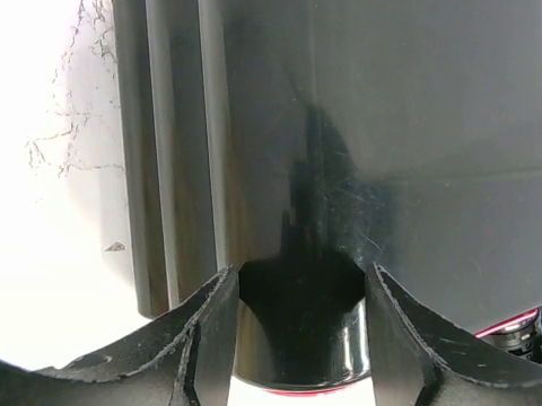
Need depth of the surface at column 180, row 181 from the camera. 8.2 inches.
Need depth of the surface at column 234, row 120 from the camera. 5.7 inches.
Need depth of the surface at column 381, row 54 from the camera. 6.2 inches.
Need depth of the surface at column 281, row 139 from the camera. 5.6 inches.
